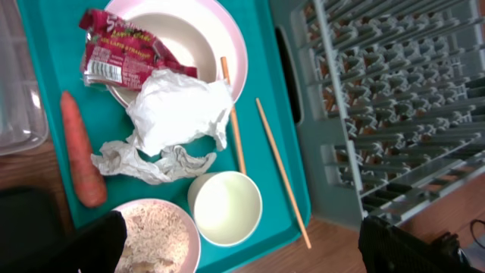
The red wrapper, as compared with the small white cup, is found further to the left in the image.
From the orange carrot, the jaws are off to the right as seen in the photo.
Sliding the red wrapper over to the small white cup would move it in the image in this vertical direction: down.
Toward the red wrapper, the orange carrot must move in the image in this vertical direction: up.
